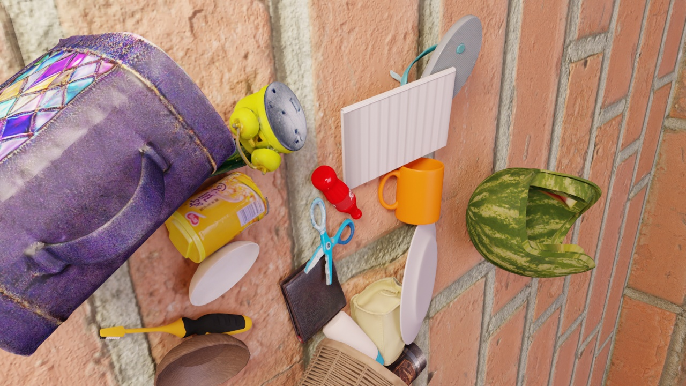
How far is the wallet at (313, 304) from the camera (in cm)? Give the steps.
Opposite edges: (301, 265), (323, 327)
Actual span parallel to the image plane ~ 10.2 cm
Span in pixels = sqrt((323 - 301)**2 + (327 - 265)**2) = 66 px
Focal length ~ 490 px
Depth = focal length * actual span / span in pixels = 490 * 10.2 / 66 = 75.7 cm
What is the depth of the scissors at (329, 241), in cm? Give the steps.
Opposite edges: (353, 222), (325, 283)
Actual span parallel to the image plane ~ 10.2 cm
Span in pixels = sqrt((353 - 325)**2 + (283 - 222)**2) = 67 px
Depth = focal length * actual span / span in pixels = 490 * 10.2 / 67 = 74.6 cm
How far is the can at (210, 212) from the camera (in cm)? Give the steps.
Opposite edges: (173, 245), (256, 186)
Actual span parallel to the image plane ~ 11.8 cm
Span in pixels = sqrt((256 - 173)**2 + (245 - 186)**2) = 102 px
Depth = focal length * actual span / span in pixels = 490 * 11.8 / 102 = 56.7 cm
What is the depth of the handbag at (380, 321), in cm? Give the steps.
Opposite edges: (379, 279), (384, 365)
Actual span parallel to the image plane ~ 15.4 cm
Span in pixels = sqrt((384 - 379)**2 + (365 - 279)**2) = 86 px
Depth = focal length * actual span / span in pixels = 490 * 15.4 / 86 = 87.7 cm
